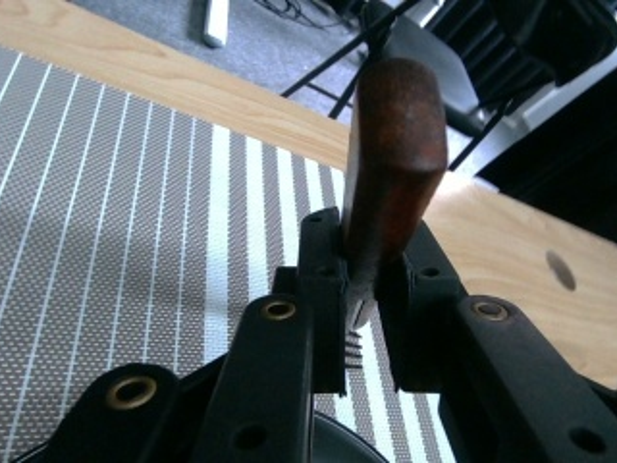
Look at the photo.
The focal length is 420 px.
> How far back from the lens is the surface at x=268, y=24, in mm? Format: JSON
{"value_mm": 1621}
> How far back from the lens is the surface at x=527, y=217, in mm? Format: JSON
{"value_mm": 466}
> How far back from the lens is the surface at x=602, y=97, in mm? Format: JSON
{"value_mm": 1293}
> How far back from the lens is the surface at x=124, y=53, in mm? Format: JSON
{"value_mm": 255}
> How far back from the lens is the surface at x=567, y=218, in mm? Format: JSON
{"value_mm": 1523}
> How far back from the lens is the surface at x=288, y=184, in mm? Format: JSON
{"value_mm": 274}
